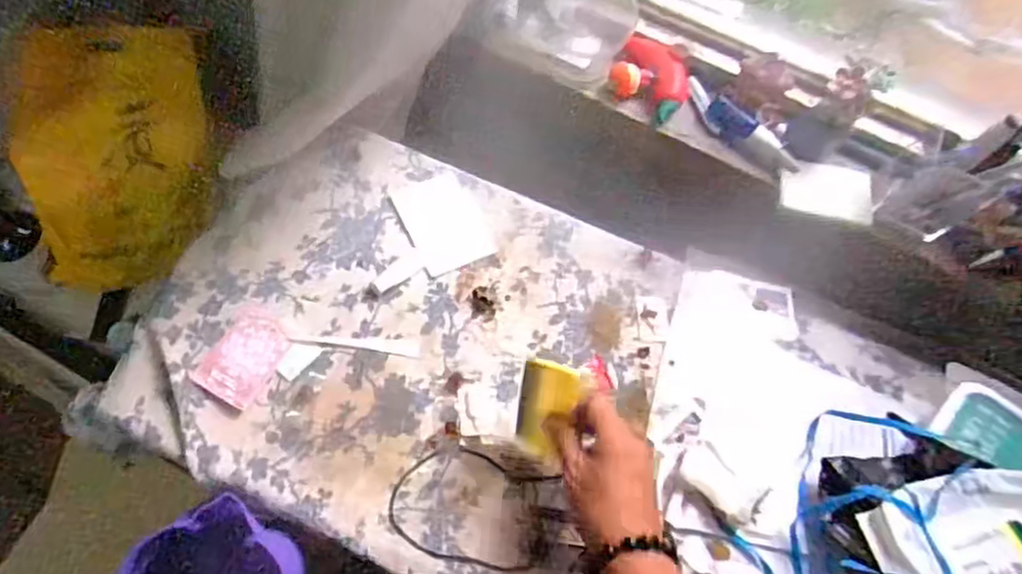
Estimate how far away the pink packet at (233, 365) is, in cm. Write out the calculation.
Opposite edges: (277, 318), (213, 397)
Real size ≈ 9.7 cm
Size in the image = √((277 − 213)² + (397 − 318)²) = 102 px
Focal length ≈ 670 px
Depth = focal length × real size ÷ size in the image = 670 × 9.7 ÷ 102 = 63.7 cm
